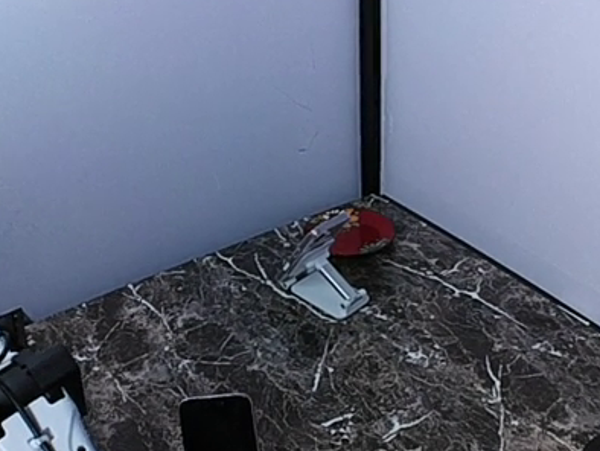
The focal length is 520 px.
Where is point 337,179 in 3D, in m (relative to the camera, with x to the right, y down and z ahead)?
(0.076, -0.095, 1.065)

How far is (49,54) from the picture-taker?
0.680 metres

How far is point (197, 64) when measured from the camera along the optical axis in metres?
0.811

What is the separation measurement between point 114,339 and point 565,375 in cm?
62.6

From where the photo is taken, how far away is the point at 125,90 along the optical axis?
765mm

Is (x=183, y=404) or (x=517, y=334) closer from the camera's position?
(x=183, y=404)

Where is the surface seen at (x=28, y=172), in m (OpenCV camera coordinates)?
(-0.417, -0.086, 0.730)

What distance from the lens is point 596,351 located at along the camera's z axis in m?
0.619

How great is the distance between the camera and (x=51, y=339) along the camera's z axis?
2.382 feet

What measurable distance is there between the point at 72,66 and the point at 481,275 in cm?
70.6

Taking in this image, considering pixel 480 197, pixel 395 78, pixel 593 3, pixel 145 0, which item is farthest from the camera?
pixel 395 78

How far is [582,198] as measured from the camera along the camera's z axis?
65.8cm

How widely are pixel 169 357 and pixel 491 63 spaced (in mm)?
631

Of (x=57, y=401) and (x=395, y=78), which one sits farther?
(x=395, y=78)

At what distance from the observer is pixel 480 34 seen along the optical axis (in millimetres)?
731

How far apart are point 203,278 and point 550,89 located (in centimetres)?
60.0

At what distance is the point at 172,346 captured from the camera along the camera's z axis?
27.50 inches

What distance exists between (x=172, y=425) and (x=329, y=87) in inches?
25.96

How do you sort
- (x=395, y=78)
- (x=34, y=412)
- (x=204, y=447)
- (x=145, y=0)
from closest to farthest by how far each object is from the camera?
(x=34, y=412) < (x=204, y=447) < (x=145, y=0) < (x=395, y=78)

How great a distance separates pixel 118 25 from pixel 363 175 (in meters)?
0.587

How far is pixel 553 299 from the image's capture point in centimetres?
75.1

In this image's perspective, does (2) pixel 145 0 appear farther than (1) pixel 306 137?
No

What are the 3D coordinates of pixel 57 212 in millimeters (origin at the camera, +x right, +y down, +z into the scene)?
(-390, -26, 781)
